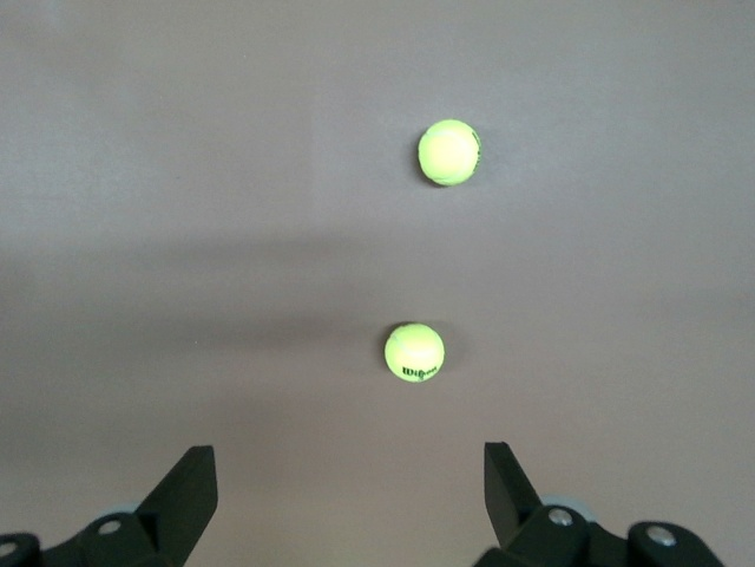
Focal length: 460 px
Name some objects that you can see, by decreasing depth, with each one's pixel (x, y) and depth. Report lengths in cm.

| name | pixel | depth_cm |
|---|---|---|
| yellow tennis ball | [414, 352] | 51.3 |
| yellow tennis ball | [450, 150] | 46.5 |

